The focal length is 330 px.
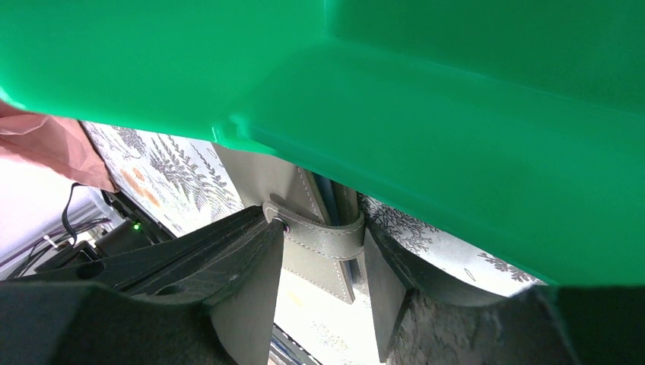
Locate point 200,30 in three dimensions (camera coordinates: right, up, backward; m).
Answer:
(-0.027, 0.034, -0.070)

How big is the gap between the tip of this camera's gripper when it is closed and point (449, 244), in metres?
0.054

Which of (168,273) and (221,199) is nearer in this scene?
(168,273)

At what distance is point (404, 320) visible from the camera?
0.074 m

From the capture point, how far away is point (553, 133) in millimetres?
67

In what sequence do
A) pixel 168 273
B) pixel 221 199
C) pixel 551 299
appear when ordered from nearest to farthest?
1. pixel 551 299
2. pixel 168 273
3. pixel 221 199

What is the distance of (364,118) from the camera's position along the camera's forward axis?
7.5cm

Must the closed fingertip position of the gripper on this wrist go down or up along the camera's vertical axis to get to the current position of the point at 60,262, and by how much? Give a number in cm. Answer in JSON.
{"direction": "down", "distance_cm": 7.3}

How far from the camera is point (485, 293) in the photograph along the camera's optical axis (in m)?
0.073

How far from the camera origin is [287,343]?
1.264 ft

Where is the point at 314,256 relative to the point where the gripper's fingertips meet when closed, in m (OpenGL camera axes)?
(-0.004, -0.015, -0.006)

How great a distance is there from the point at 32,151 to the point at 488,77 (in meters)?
0.547

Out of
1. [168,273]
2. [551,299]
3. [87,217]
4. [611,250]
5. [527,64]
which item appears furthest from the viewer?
[87,217]

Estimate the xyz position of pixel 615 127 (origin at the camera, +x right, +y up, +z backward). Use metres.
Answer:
(0.059, 0.012, -0.066)

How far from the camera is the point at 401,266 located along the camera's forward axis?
0.298 feet

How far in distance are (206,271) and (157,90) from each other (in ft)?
0.153

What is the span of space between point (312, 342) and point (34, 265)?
2.164ft

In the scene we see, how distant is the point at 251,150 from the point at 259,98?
1.3 centimetres

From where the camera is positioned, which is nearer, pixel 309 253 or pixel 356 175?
pixel 356 175

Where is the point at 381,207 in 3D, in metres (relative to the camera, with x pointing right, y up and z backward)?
(0.023, -0.009, -0.137)

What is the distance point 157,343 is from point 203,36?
0.061 metres

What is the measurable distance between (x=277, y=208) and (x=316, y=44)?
0.078 meters

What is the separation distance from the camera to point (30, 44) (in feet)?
0.167

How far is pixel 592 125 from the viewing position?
67 mm

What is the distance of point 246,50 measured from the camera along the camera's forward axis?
0.080 m

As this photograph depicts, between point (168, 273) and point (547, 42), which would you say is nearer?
point (547, 42)

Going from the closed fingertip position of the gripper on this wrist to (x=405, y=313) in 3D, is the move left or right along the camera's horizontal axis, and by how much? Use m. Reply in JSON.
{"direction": "right", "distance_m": 0.019}
